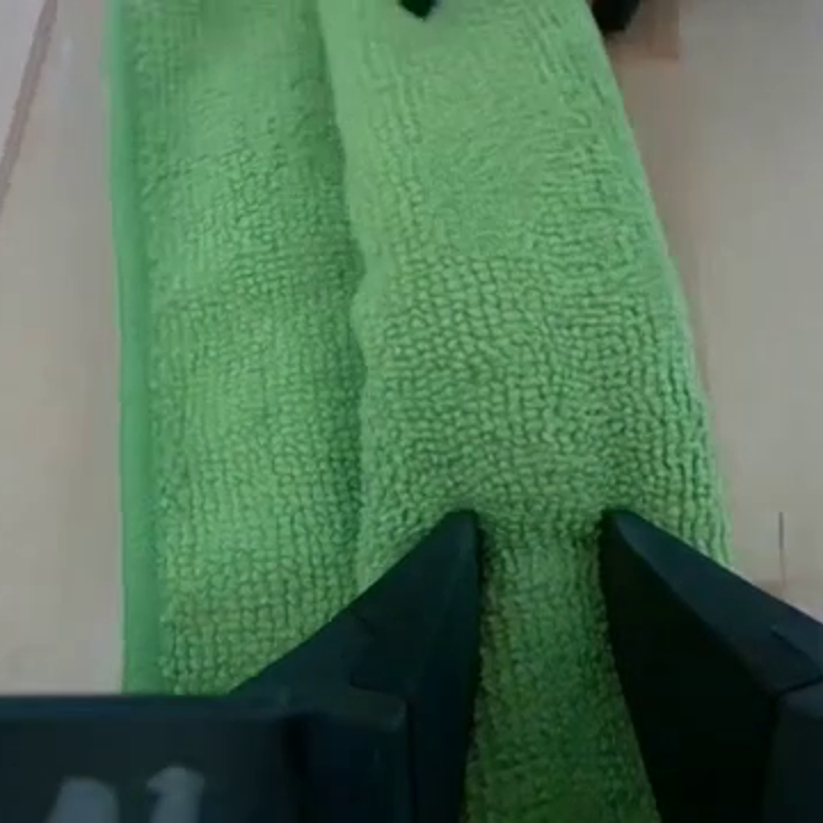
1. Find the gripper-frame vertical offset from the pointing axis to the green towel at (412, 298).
Go 34mm up.
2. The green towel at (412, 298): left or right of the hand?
Confirmed: left.
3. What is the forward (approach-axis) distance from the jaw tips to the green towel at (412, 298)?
15mm along the approach axis.
